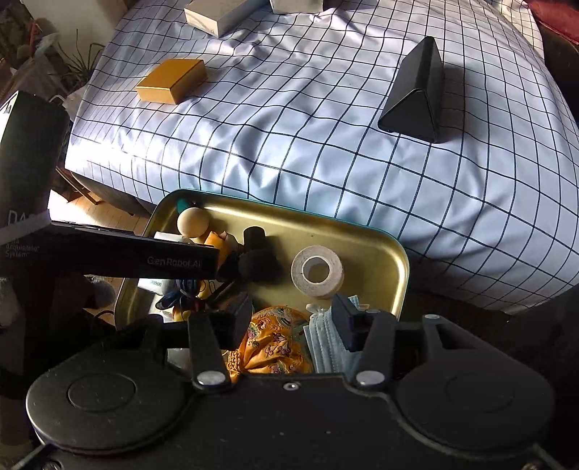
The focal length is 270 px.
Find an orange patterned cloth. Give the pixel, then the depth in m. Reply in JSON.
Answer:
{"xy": [274, 343], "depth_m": 0.208}

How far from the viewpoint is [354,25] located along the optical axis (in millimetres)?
363

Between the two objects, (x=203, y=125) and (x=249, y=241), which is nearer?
(x=249, y=241)

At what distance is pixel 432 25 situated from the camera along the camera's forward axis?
0.33 metres

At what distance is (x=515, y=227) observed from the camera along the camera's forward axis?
0.663 ft

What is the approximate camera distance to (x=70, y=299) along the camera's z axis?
0.354 ft

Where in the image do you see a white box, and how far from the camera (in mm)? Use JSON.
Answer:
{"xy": [216, 14], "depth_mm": 360}

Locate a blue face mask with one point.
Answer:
[325,343]

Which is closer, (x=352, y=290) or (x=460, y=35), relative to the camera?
(x=352, y=290)

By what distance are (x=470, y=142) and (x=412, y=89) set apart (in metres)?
0.09

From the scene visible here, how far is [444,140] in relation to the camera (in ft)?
0.79

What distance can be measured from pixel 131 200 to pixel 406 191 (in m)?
0.43

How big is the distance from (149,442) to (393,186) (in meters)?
0.26

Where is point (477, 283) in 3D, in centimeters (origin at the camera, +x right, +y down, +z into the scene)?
(21.6, 5.6, 25.6)

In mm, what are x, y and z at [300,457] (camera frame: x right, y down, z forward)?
(2, 38, 35)

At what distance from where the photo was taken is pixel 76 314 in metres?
0.11

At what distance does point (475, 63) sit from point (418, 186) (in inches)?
10.97

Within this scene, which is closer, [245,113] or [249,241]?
[249,241]

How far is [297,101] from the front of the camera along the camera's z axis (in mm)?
304

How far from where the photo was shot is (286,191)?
0.932 feet
